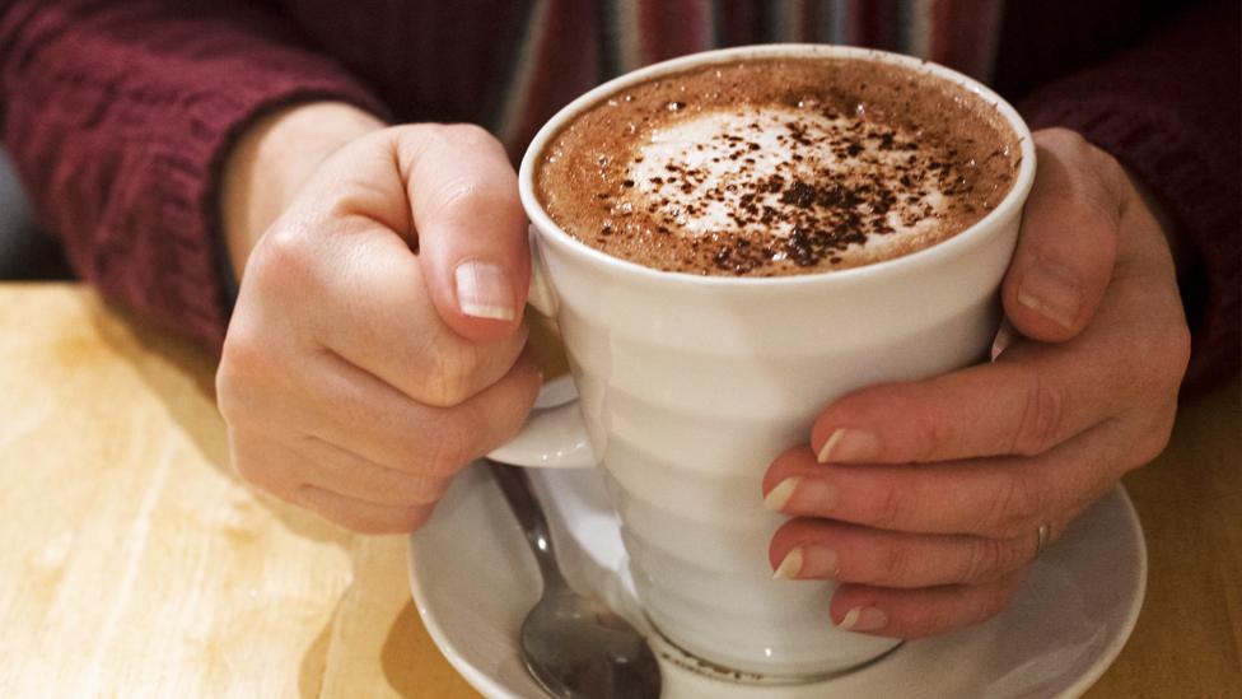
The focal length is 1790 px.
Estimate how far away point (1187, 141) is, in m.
0.437
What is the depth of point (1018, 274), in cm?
34.0
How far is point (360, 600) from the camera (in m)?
0.413
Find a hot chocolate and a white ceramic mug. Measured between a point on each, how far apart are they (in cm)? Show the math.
Hot chocolate: at (776, 166), depth ≈ 35.6 cm
White ceramic mug: at (741, 391), depth ≈ 32.8 cm
Gap in the image plane ≈ 4.5 cm
Depth gap = 35.6 - 32.8 = 2.8 cm
Straight-line distance = √(gap in the image plane² + depth gap²) = √(4.5² + 2.8²) = 5.3 cm
